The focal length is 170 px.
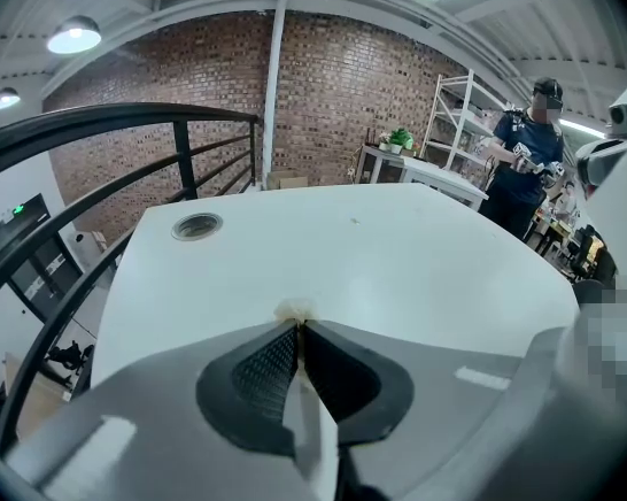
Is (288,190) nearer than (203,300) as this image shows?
No

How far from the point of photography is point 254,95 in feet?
5.07

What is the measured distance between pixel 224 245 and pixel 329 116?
7.642 ft

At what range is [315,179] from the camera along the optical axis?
2316 millimetres

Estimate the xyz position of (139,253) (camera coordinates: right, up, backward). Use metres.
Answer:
(-0.193, -0.007, -0.140)

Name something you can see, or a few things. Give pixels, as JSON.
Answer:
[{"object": "tissue", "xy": [296, 313]}, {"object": "person", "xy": [524, 182]}]

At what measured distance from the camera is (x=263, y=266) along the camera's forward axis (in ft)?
0.55

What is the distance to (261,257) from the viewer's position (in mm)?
174

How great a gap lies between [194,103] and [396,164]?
258.0 cm

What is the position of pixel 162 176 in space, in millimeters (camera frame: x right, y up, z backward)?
(-2300, 1114, -1952)

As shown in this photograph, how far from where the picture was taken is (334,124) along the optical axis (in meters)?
1.87

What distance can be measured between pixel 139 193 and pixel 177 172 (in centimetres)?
93.0

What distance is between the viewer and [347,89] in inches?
62.78

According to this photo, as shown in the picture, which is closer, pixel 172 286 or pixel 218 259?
pixel 172 286

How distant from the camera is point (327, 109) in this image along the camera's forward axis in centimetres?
174.4

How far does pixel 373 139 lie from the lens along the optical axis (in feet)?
6.61

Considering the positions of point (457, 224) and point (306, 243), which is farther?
point (457, 224)

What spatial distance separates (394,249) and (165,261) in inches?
10.64
